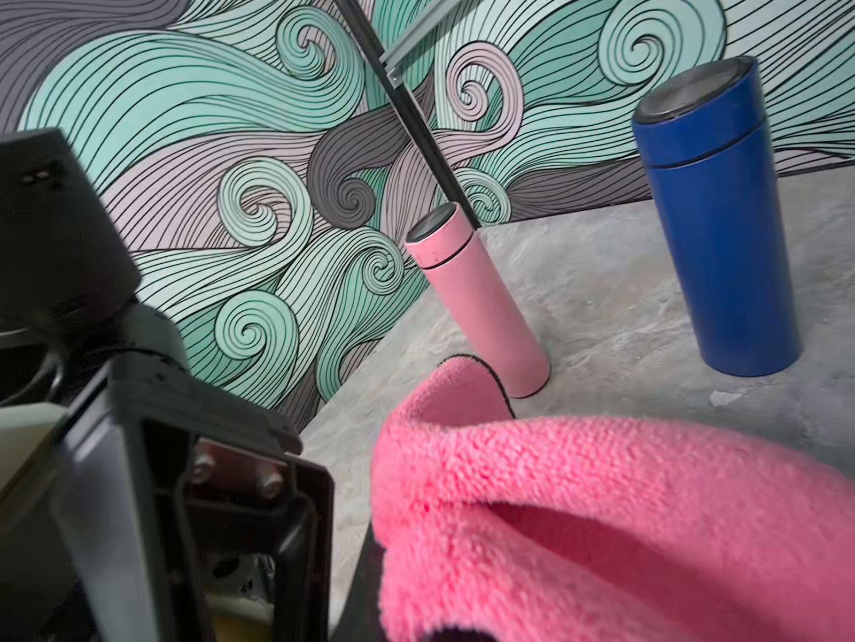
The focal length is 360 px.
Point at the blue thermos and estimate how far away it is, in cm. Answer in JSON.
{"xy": [716, 221], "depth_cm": 23.8}
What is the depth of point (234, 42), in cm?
62.1
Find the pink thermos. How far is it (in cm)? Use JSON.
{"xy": [477, 300], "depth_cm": 36.7}
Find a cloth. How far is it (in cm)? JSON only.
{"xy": [599, 528], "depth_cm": 5.7}
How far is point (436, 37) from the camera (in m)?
0.67
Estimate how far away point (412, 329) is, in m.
0.73
